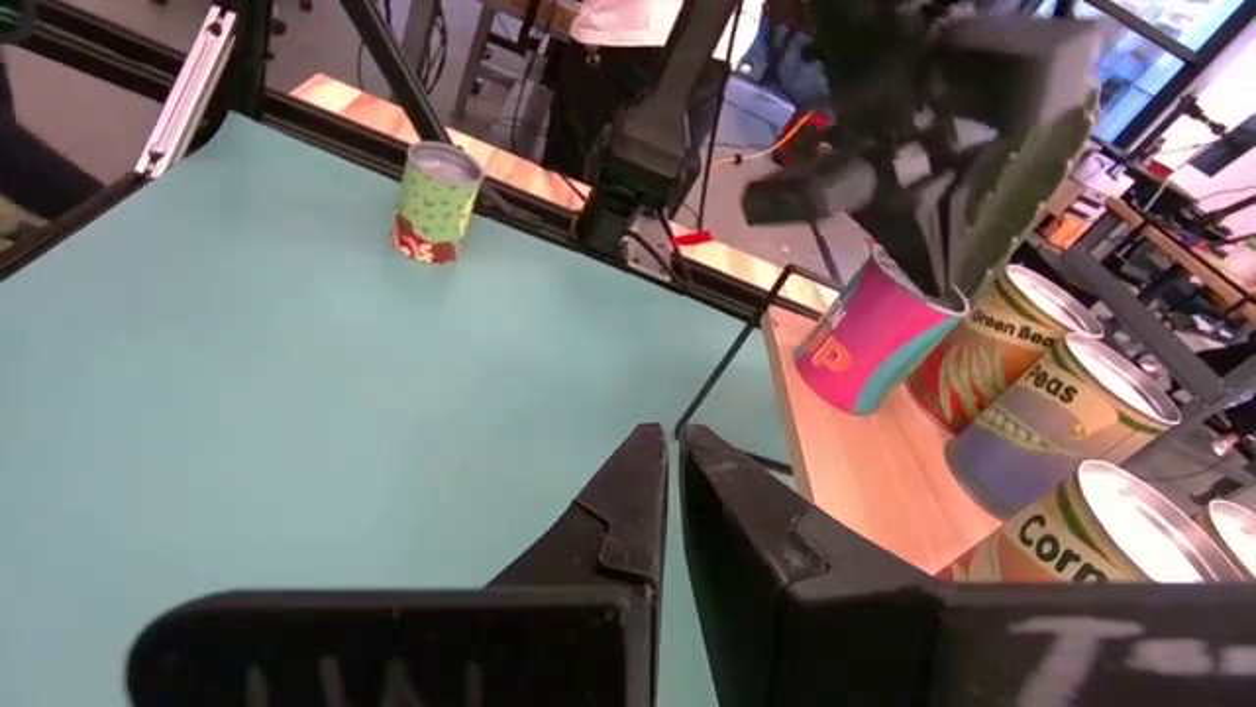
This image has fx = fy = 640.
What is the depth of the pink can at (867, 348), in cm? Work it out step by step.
Physical size ≈ 8.3 cm
Opposite edges: (827, 399), (915, 289)
Apparent size = √((915 - 827)² + (399 - 289)²) = 141 px
Depth = focal length × physical size / apparent size = 640 × 8.3 / 141 = 37.7 cm
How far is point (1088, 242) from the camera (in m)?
3.650
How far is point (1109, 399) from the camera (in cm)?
32.3
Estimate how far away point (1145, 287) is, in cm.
347.7
